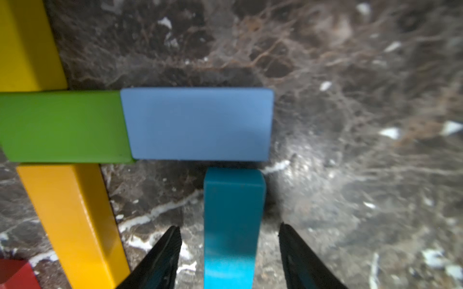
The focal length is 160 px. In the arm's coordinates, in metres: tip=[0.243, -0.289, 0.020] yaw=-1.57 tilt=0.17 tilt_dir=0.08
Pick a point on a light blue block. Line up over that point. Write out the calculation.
Light blue block: at (234, 212)
Spot straight below the gripper: (227, 231)
Gap right in the image ≈ 0.003 m
Gap up in the image ≈ 0.023 m
Image right, in the arm's axes = (cos(yaw), sin(yaw)) = (cos(-1.57), sin(-1.57)) = (0.001, -1.000)
Image up, in the arm's axes = (-sin(yaw), cos(yaw)) = (1.000, 0.001)
Move = gap right × image right + gap up × image up = 0.003 × (0.001, -1.000) + 0.023 × (1.000, 0.001) = (0.023, -0.003) m
New position = tip + move = (0.243, -0.289) + (0.023, -0.003) = (0.266, -0.292) m
Distance to move = √(0.023² + (-0.003)²) = 0.023 m
Lined up already (within 0.02 m)? 0.023 ≥ 0.02, so no
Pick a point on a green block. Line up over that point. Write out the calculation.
Green block: at (63, 126)
Spot straight below the gripper: (227, 231)
Gap right in the image ≈ -0.070 m
Gap up in the image ≈ 0.062 m
Image right, in the arm's axes = (cos(yaw), sin(yaw)) = (cos(-1.57), sin(-1.57)) = (0.001, -1.000)
Image up, in the arm's axes = (-sin(yaw), cos(yaw)) = (1.000, 0.001)
Move = gap right × image right + gap up × image up = -0.070 × (0.001, -1.000) + 0.062 × (1.000, 0.001) = (0.062, 0.070) m
New position = tip + move = (0.243, -0.289) + (0.062, 0.070) = (0.305, -0.219) m
Distance to move = √(0.062² + 0.070²) = 0.094 m
Lined up already (within 0.02 m)? 0.094 ≥ 0.02, so no
